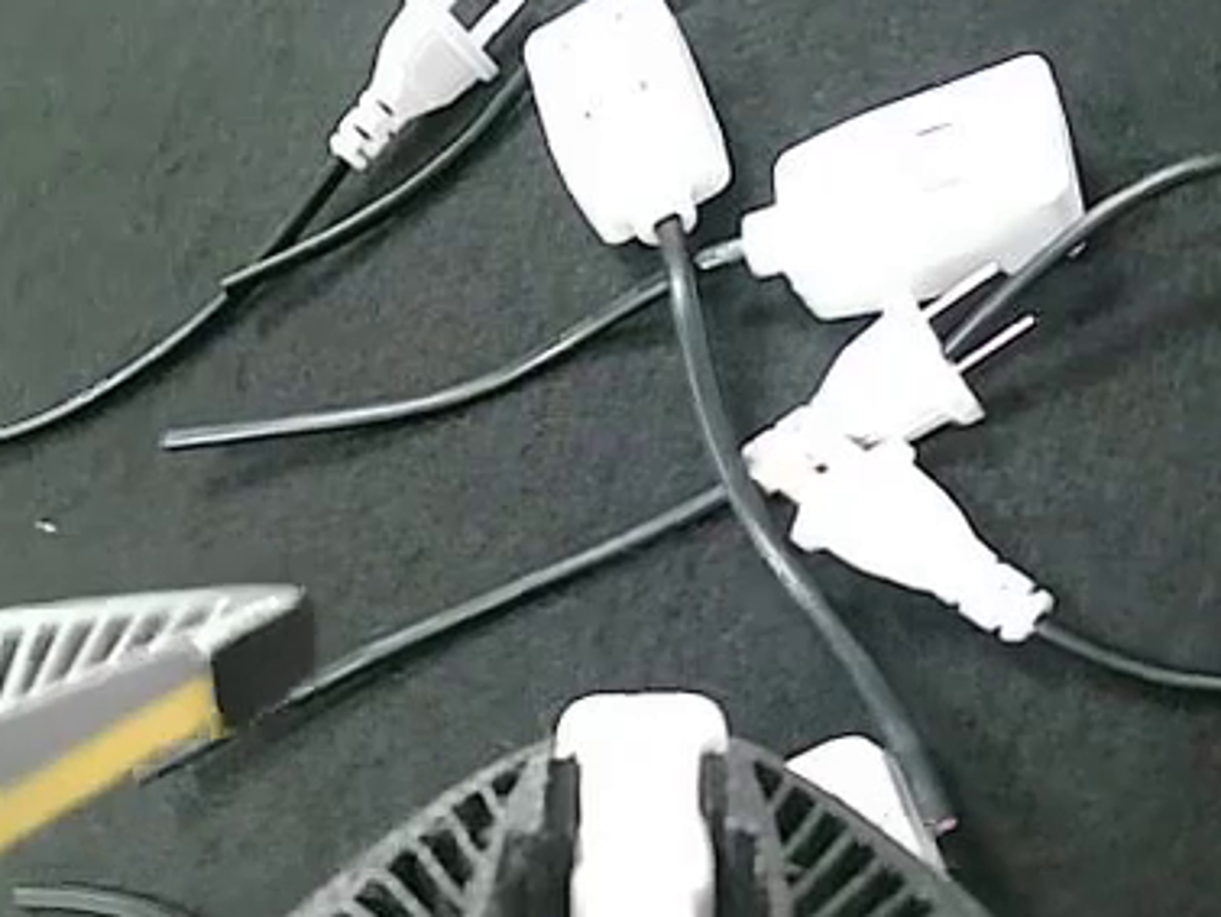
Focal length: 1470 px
Input: What gripper opening do I need for the white plug block at [633, 124]?
Output: 0.032 m
Input: Estimate how far from the lens the white plug block at [633, 124] is.
Output: 0.273 m
